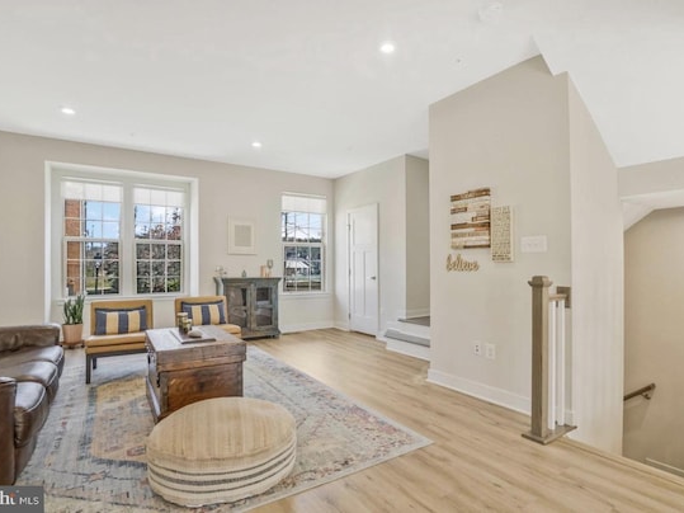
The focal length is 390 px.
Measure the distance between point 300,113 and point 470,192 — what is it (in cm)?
207

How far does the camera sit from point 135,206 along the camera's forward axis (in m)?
6.18

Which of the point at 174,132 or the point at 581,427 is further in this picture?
the point at 174,132

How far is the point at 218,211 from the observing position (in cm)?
645

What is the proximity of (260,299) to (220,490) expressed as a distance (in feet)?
15.1

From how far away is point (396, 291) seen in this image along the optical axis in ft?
19.4

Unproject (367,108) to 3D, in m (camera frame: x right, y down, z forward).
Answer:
(0.28, -1.56, 4.16)

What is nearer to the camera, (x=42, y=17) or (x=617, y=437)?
(x=42, y=17)

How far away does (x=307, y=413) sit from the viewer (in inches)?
120

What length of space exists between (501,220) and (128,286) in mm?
5399

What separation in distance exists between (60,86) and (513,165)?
13.6 feet

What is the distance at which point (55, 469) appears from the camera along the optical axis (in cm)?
233

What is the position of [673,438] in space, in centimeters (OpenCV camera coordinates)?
(354, 194, 399)

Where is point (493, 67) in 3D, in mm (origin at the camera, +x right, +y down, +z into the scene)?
(1263, -1571, 3208)

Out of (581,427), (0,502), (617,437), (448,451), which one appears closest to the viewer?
(0,502)

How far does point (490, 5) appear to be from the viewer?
7.89 feet

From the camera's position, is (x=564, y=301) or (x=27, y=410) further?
(x=564, y=301)

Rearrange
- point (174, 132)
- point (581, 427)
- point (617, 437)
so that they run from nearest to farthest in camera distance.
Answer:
point (581, 427) < point (617, 437) < point (174, 132)

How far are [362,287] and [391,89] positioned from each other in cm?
363

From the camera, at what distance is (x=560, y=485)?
6.61ft

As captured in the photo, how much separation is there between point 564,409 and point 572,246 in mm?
1182

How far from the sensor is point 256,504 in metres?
1.92

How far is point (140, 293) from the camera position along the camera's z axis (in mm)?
6163
